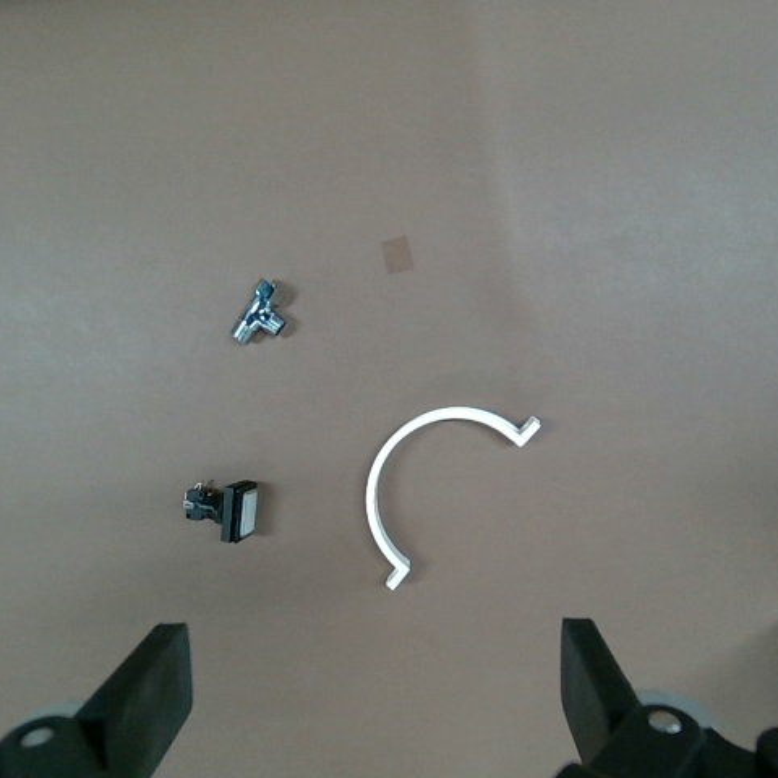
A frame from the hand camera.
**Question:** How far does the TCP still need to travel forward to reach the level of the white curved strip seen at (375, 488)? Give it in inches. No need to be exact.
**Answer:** Roughly 15 inches ahead of the tips.

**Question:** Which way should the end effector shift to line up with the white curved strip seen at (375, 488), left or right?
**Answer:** The answer is left.

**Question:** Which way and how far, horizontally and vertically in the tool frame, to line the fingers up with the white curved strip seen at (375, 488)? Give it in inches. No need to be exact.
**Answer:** It's 1 inch to the left and 2 inches down in the gripper's frame.

